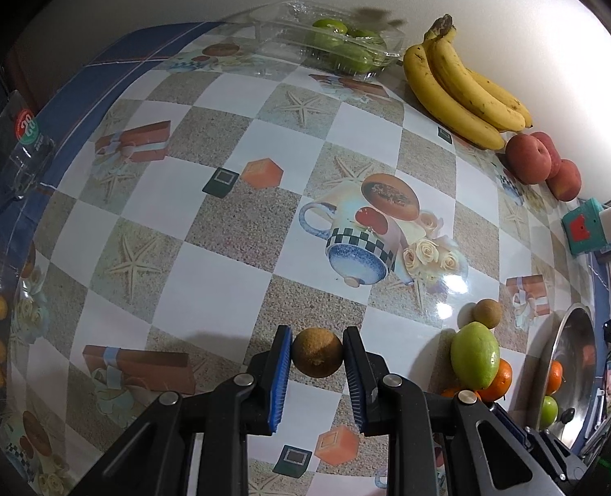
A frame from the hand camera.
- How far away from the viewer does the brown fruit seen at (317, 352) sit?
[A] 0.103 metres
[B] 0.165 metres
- [A] 0.103 metres
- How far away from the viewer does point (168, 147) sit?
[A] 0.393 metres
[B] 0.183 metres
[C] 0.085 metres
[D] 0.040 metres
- [B] 0.183 metres
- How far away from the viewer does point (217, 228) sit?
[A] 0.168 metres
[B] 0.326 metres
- [A] 0.168 metres
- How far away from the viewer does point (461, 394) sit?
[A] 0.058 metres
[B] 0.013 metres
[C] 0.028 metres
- [A] 0.058 metres
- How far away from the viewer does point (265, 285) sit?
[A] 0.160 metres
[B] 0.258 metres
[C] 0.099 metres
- [A] 0.160 metres
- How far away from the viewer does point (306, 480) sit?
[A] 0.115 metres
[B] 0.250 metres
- [A] 0.115 metres
